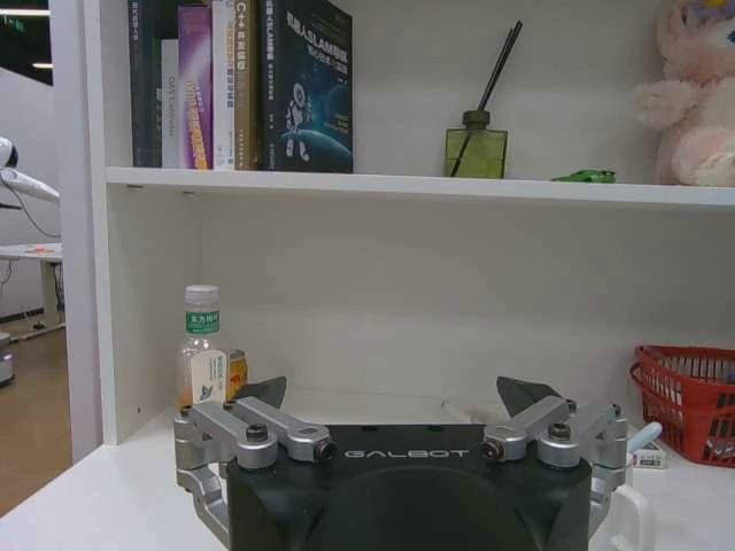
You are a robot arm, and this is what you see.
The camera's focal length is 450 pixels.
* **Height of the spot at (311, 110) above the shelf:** 0.44 meters
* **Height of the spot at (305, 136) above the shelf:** 0.40 meters
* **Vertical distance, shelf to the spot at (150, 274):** 0.21 meters
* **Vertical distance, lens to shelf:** 0.30 meters
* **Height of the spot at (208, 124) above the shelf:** 0.41 meters
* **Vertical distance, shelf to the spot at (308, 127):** 0.42 meters
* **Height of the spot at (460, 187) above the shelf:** 0.33 meters
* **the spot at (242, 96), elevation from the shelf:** 0.44 meters
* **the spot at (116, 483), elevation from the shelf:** 0.00 meters
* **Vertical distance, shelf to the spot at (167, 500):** 0.00 meters
